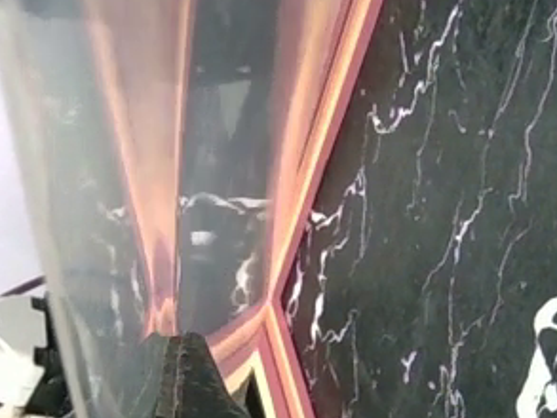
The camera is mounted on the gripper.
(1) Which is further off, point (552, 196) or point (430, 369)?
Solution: Point (430, 369).
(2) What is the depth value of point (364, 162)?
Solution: 15.0 inches.
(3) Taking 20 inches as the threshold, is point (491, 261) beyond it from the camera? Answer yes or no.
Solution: No.
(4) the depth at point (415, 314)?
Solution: 13.2 inches.
